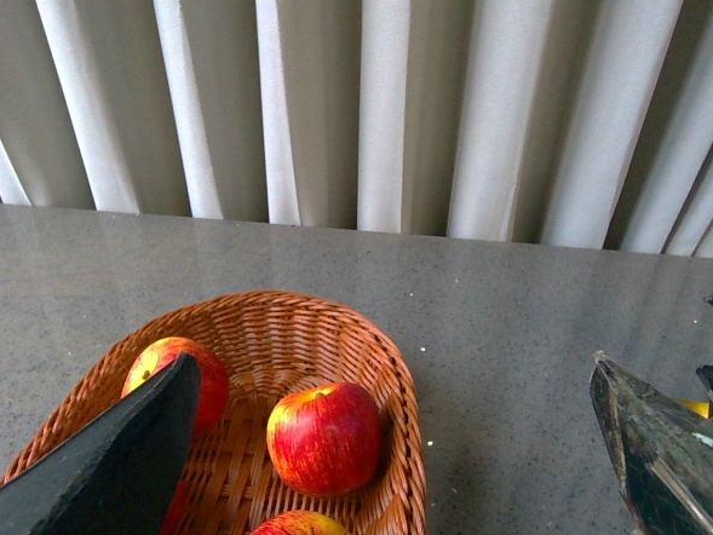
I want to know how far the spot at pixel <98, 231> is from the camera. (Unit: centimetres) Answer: 68.4 centimetres.
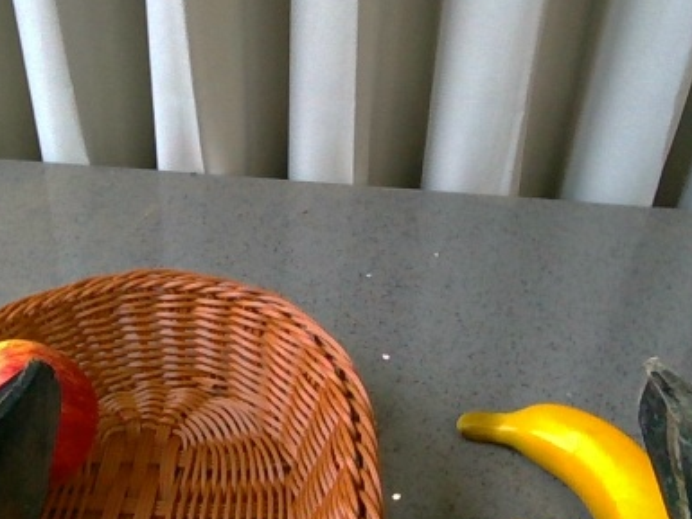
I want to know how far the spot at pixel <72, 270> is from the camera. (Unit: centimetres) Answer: 54.5 centimetres.
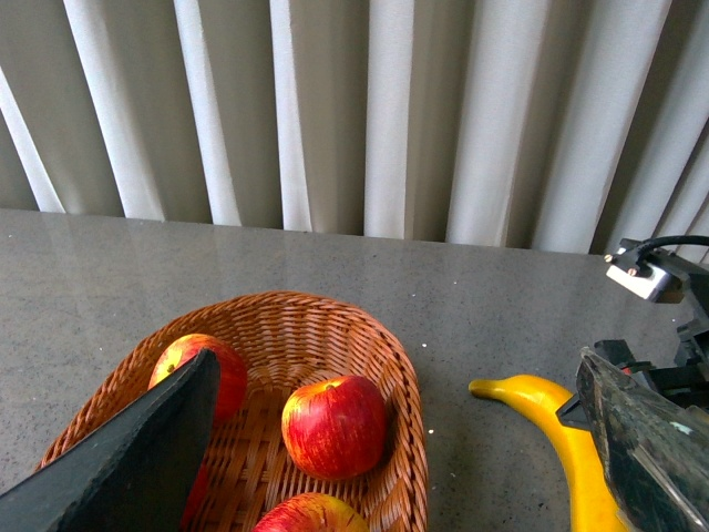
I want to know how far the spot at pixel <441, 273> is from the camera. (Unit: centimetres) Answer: 61.0 centimetres.
